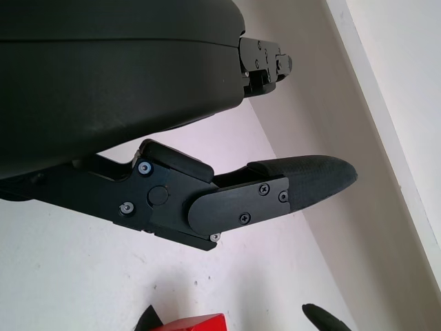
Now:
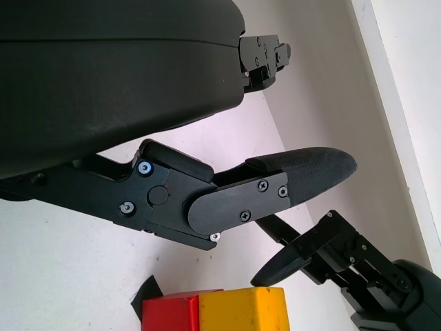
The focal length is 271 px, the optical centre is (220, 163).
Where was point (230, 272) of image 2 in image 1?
[230, 289]
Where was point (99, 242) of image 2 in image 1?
[94, 279]
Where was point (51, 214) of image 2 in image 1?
[42, 257]
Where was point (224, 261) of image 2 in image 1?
[223, 280]
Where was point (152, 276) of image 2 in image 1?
[151, 306]
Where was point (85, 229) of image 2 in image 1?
[79, 268]
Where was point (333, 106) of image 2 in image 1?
[320, 111]
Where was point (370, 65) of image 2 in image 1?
[353, 69]
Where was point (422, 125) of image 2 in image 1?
[408, 123]
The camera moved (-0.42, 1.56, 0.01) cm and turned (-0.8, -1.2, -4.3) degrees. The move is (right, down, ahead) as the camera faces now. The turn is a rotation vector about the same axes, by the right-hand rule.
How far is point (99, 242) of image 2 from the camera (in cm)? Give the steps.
Same point in image 1: (94, 279)
Lens distortion: small
Without the rotation = (94, 279) rotated by (0.8, 1.2, 4.3) degrees = (93, 264)
Shift in y = 264 − 242 = 22 px
Pixels from centre = 264 − 163 = 101 px
Depth = (focal length × move down − pixels from centre × move ahead) ÷ shift = (271 × 1.56 − 101 × 0.01) ÷ 22 = (422.76 − 1.01) ÷ 22 = 421.75 ÷ 22 = 19.2 cm
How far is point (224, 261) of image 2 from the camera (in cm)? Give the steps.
Same point in image 1: (223, 280)
Lens distortion: small
Without the rotation = (223, 280) rotated by (0.8, 1.2, 4.3) degrees = (220, 276)
Shift in y = 276 − 261 = 15 px
Pixels from centre = 276 − 163 = 113 px
Depth = (focal length × move down − pixels from centre × move ahead) ÷ shift = (271 × 1.56 − 113 × 0.01) ÷ 15 = (422.76 − 1.13) ÷ 15 = 421.63 ÷ 15 = 28.1 cm
